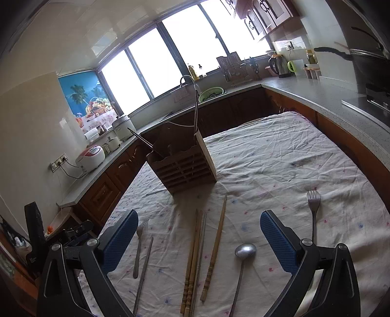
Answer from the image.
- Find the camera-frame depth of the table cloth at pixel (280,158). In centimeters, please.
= 35.1
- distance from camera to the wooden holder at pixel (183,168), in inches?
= 15.1
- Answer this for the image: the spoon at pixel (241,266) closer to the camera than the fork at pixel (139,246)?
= Yes
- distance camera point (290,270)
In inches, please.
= 2.3
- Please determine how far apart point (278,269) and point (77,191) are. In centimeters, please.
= 136.4
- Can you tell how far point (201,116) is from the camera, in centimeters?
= 145.2
